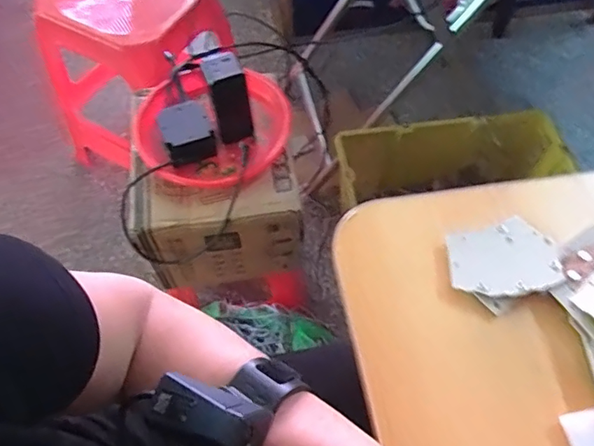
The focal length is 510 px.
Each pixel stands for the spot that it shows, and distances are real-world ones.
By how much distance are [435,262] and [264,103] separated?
470mm

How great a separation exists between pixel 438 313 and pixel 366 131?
0.765m

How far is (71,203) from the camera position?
1.381 metres

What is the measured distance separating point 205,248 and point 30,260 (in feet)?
1.602

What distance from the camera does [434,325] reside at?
0.416m

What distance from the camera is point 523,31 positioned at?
5.414ft

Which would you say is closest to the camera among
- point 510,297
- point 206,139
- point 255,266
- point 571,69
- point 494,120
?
point 510,297

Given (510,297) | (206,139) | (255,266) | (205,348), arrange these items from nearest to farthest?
(205,348), (510,297), (206,139), (255,266)

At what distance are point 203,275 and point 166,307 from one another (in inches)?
20.58

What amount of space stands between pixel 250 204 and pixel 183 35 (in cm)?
48.2

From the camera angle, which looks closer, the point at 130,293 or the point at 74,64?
the point at 130,293

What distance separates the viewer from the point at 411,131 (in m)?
1.124

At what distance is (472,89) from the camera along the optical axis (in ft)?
5.383

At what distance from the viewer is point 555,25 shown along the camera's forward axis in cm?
165.4

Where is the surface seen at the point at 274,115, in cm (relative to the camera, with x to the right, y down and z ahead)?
(-3.6, -16.9, 81.1)

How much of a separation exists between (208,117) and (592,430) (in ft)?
2.013

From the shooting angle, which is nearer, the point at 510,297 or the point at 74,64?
the point at 510,297

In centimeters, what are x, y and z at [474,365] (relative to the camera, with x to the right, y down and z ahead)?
(13.7, 11.1, 40.0)

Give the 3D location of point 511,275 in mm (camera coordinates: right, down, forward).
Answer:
(168, 42, 410)

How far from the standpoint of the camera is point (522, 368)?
0.389 m

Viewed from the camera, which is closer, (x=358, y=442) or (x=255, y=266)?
(x=358, y=442)

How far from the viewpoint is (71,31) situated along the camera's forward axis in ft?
3.521

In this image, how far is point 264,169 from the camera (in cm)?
75.5
